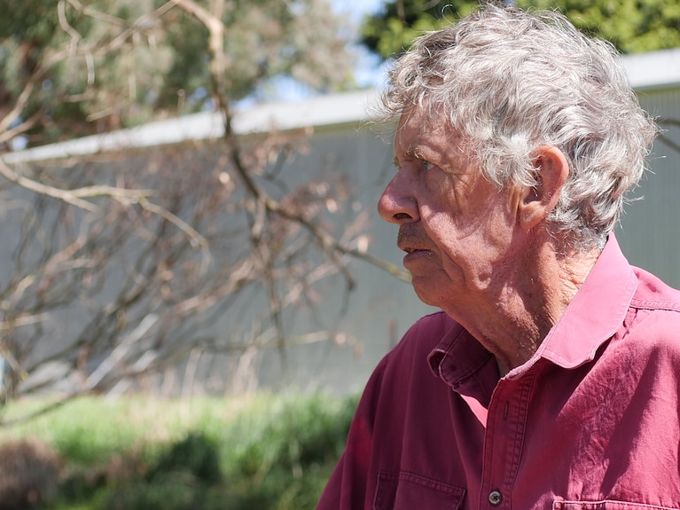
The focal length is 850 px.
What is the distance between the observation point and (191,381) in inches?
341

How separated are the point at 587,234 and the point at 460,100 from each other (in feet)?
1.06

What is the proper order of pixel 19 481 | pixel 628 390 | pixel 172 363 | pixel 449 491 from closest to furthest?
pixel 628 390 < pixel 449 491 < pixel 19 481 < pixel 172 363

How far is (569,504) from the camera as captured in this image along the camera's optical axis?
1.28 m

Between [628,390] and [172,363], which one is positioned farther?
[172,363]

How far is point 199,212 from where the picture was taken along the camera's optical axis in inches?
269

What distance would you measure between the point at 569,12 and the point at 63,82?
13.2 ft

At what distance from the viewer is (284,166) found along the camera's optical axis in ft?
27.5

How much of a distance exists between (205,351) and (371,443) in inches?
279

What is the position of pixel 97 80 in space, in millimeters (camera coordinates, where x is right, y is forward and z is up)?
(-1873, 6580, 1347)

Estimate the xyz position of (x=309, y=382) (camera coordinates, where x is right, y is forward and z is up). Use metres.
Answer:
(-0.29, 8.28, -1.24)

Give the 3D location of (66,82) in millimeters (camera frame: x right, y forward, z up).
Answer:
(-2018, 6309, 1278)

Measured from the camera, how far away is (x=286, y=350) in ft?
28.1

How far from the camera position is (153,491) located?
5.30m

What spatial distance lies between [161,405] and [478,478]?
20.4ft

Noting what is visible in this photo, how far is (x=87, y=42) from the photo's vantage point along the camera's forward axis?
5938 millimetres

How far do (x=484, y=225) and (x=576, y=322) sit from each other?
0.23 m

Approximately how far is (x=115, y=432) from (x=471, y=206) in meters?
5.89

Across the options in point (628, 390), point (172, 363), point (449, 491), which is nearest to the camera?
point (628, 390)

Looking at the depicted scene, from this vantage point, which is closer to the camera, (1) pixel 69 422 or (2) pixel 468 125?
(2) pixel 468 125

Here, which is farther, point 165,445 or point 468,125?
point 165,445

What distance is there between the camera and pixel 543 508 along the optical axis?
1.30m

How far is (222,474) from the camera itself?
572 centimetres
